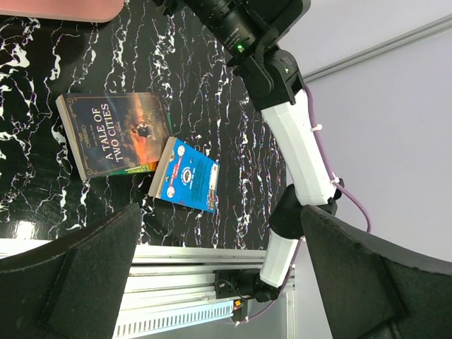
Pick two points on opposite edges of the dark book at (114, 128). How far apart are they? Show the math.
Actual size: about 15.2 cm
Edges: (110, 93), (121, 173)
Size in pixels = sqrt((121 - 110)^2 + (173 - 93)^2) = 81 px
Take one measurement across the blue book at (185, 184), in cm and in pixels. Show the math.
Actual size: about 13.0 cm
Edges: (180, 204), (195, 150)
Size in pixels = sqrt((195 - 180)^2 + (204 - 150)^2) = 56 px
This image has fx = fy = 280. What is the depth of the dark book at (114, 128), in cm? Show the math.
Depth = focal length * actual size / size in pixels = 280 * 15.2 / 81 = 52.5 cm
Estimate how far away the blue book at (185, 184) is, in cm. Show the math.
Depth = focal length * actual size / size in pixels = 280 * 13.0 / 56 = 65.0 cm
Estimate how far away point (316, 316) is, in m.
0.910
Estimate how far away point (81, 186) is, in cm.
49.5
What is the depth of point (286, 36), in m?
0.940
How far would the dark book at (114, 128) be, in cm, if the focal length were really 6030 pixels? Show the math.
Depth = focal length * actual size / size in pixels = 6030 * 15.2 / 81 = 1131.6 cm
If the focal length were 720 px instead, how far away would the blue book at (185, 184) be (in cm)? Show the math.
Depth = focal length * actual size / size in pixels = 720 * 13.0 / 56 = 167.1 cm
